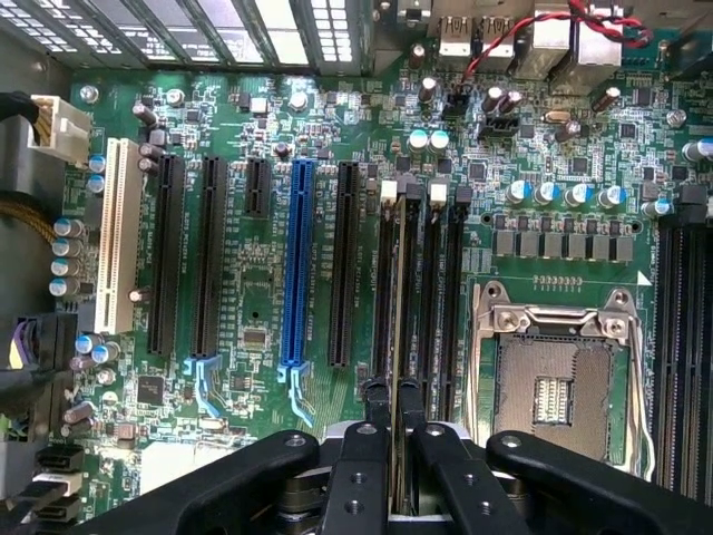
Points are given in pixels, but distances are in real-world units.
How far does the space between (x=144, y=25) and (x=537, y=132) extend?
6.74 inches

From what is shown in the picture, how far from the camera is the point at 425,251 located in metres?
0.195

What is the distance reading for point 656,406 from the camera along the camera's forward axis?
0.191 metres

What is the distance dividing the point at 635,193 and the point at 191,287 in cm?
20.6

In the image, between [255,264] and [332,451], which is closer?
[332,451]

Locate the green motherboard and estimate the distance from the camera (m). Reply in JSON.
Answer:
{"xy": [256, 311], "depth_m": 0.201}

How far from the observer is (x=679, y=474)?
0.189 meters

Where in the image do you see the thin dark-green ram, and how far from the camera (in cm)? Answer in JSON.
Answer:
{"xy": [397, 334], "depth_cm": 19.2}

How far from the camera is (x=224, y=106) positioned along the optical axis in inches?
8.04

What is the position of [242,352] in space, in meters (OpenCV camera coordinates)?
(-0.052, 0.037, 0.201)

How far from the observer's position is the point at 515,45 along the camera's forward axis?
0.187m

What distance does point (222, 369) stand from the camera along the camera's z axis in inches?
7.92

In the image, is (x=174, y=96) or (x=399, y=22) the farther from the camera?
(x=174, y=96)

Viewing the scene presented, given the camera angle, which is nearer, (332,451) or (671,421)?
(332,451)

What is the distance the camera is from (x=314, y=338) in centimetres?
20.0

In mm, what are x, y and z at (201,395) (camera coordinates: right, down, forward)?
(-66, 52, 187)

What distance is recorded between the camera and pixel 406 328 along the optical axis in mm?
195

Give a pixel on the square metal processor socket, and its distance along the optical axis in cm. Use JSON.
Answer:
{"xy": [557, 379], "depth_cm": 19.2}

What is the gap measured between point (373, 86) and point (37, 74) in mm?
152

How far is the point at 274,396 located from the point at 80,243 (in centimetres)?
11.5
